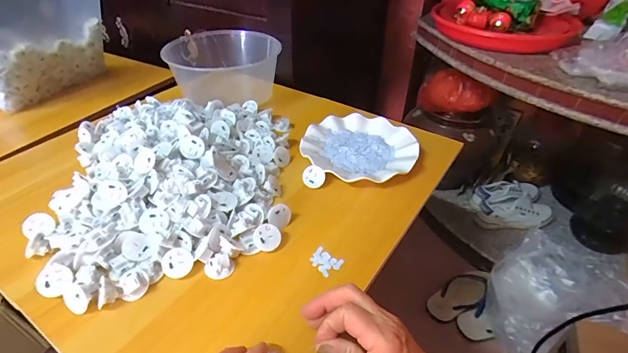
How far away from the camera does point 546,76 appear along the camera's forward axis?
29.98 inches

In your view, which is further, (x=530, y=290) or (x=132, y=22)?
(x=132, y=22)

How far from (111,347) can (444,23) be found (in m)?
0.96

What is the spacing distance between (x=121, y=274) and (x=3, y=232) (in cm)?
19.6

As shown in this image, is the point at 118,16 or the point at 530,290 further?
the point at 118,16

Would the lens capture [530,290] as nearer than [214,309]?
No

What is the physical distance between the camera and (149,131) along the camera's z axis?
616 millimetres

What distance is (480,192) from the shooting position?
1.17m

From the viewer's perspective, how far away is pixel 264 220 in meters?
0.47

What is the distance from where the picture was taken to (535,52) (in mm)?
844

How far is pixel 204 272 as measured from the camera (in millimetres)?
418

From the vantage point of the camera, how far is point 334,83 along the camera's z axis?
1426 millimetres

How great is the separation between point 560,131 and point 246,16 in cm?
99.0

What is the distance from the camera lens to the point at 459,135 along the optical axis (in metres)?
1.12

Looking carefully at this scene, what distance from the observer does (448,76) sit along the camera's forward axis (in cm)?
111.5

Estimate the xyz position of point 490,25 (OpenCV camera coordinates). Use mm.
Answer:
(427, -364, 889)

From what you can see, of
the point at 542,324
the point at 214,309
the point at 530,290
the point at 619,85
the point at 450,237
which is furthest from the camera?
the point at 450,237

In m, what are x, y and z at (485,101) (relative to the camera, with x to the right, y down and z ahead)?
(0.490, -0.214, 1.051)

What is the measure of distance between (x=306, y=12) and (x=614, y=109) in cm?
93.7

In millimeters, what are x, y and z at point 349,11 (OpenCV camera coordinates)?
(116, -532, 1184)

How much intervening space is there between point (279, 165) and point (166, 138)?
0.19 metres

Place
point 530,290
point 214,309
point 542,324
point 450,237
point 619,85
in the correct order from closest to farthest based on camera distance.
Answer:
point 214,309 < point 619,85 < point 542,324 < point 530,290 < point 450,237

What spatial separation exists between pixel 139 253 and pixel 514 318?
84.8 cm
